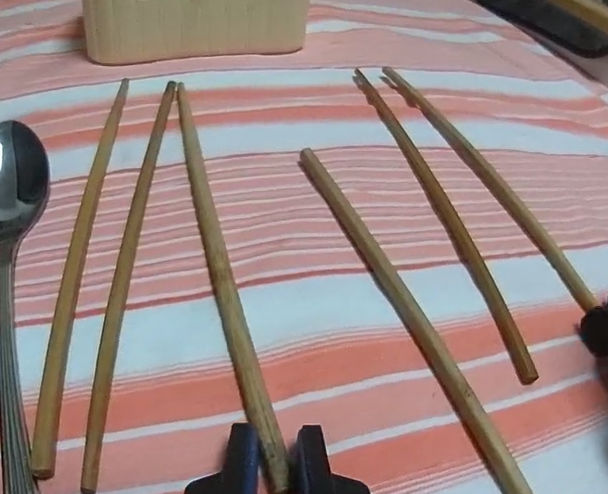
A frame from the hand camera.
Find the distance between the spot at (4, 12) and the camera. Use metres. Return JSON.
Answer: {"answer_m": 0.414}
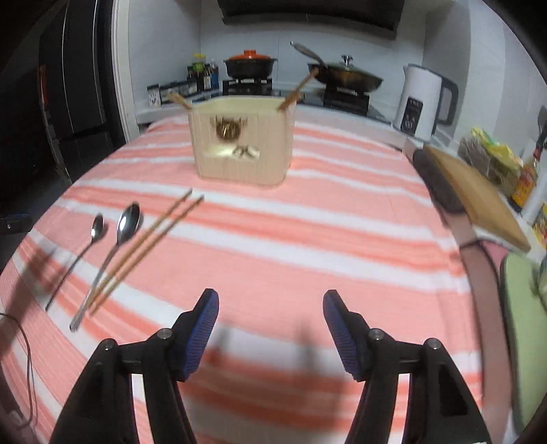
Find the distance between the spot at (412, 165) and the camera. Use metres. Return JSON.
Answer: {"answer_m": 0.427}
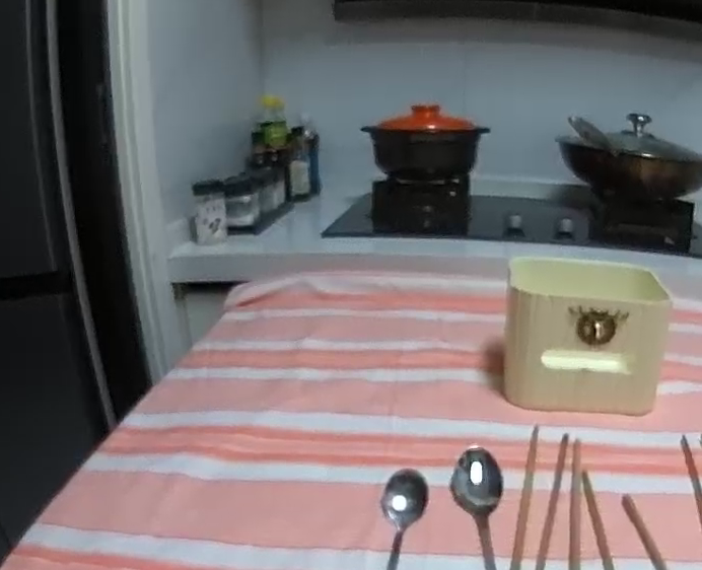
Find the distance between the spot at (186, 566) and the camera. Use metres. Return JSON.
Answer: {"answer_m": 0.404}
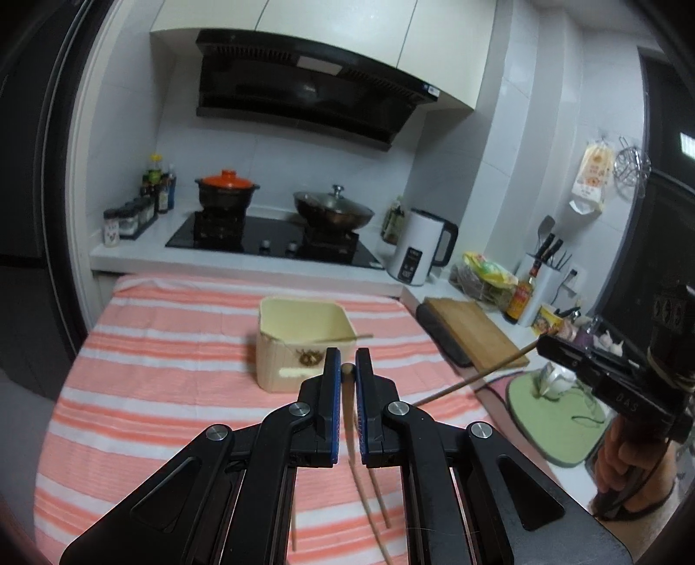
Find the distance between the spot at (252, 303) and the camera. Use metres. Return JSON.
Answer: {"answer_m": 0.651}
